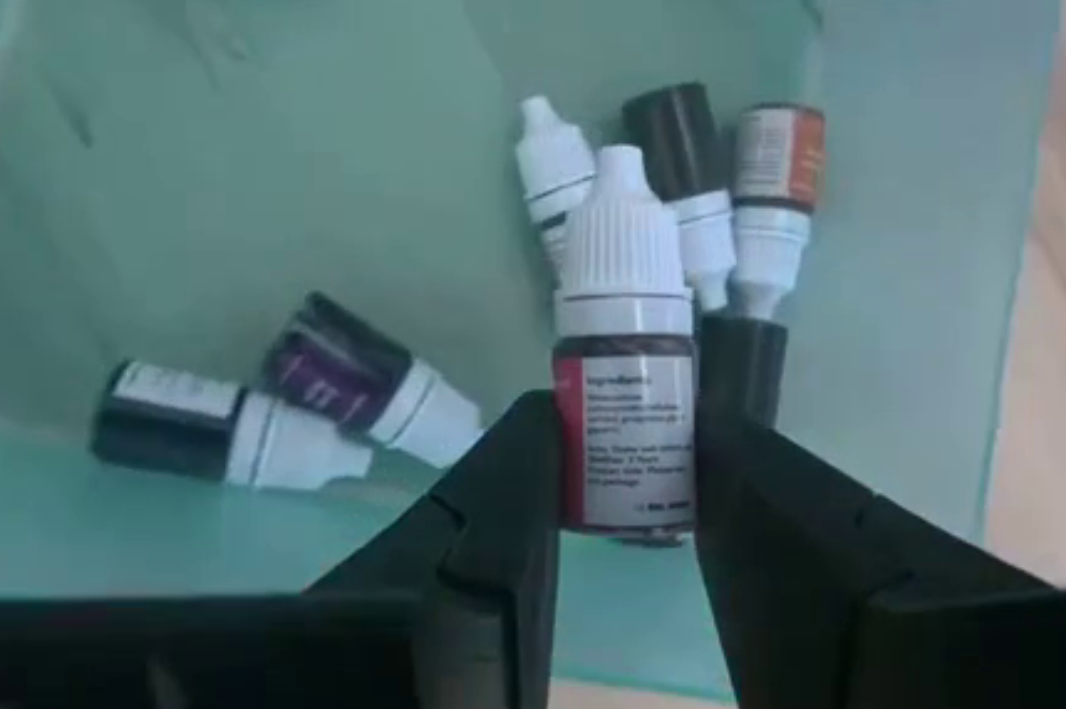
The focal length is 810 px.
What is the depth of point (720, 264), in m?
0.172
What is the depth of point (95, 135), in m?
0.158
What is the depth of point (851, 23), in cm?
20.1
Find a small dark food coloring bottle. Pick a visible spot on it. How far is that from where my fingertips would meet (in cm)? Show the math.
Where the fingertips would meet: pixel (624, 423), depth: about 10.9 cm
Small dark food coloring bottle: pixel (623, 301), depth: about 9.6 cm
Forward = object depth - fingertip depth = 9.6 - 10.9 = -1.3 cm
Right of the fingertips: about -0.1 cm
Down from the fingertips: about -1.7 cm
Total distance = sqrt(forward^2 + right^2 + down^2) = sqrt((-1.3)^2 + (-0.1)^2 + (-1.7)^2) = 2.1 cm
